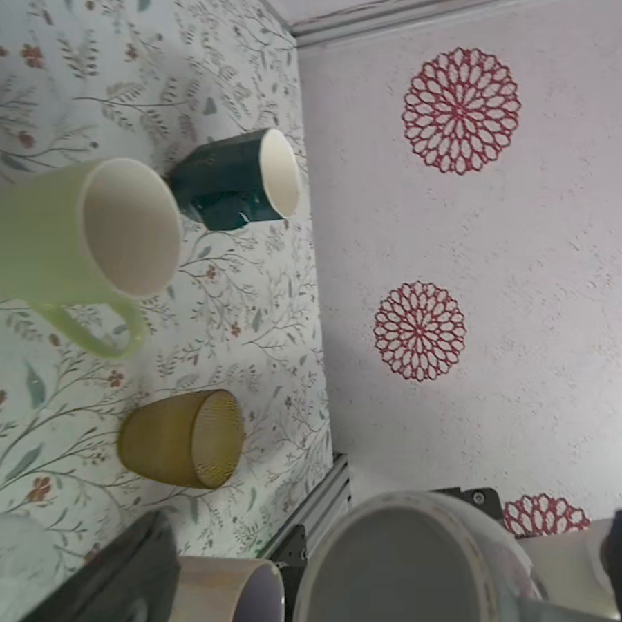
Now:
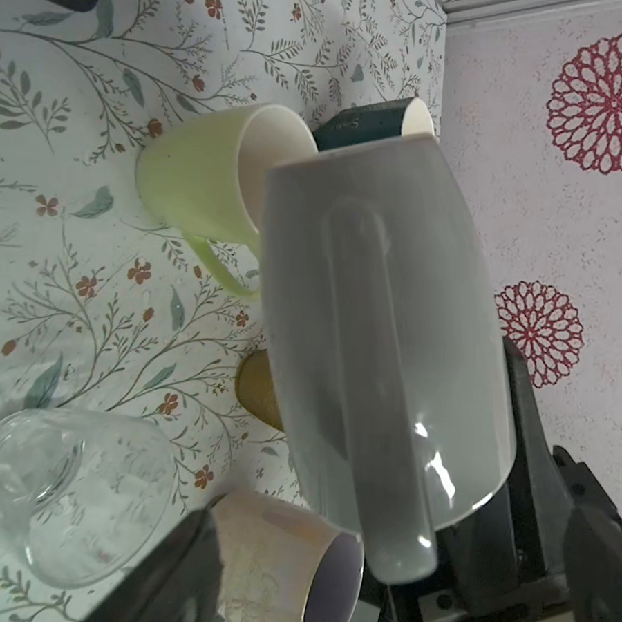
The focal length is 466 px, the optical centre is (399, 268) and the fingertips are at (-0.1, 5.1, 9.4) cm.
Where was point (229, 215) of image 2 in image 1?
[82, 276]
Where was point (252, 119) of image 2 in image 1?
[93, 176]
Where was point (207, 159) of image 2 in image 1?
[46, 223]
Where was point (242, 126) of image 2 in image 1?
[83, 184]
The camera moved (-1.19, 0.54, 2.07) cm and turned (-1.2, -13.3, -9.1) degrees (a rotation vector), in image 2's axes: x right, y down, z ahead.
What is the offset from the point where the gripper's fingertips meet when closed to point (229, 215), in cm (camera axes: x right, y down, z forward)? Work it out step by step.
Same point in image 1: (82, 276)
Lens distortion: small, but non-square pixels can throw off triangulation
Depth ≈ 27.4 cm
Right of the camera ≈ -9.9 cm
Down from the camera ≈ -2.9 cm
From the fingertips = (right, down, depth) − fingertips = (-9.9, -2.9, 27.4) − (-0.1, 5.1, 9.4) = (-9.8, -8.0, 18.0) cm
Between the fingers? no
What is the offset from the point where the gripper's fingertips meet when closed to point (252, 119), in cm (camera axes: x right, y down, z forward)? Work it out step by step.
Same point in image 1: (93, 176)
Lens distortion: small, but non-square pixels can throw off triangulation
Depth ≈ 28.7 cm
Right of the camera ≈ -9.0 cm
Down from the camera ≈ -8.6 cm
From the fingertips = (right, down, depth) − fingertips = (-9.0, -8.6, 28.7) − (-0.1, 5.1, 9.4) = (-8.9, -13.7, 19.3) cm
Between the fingers? no
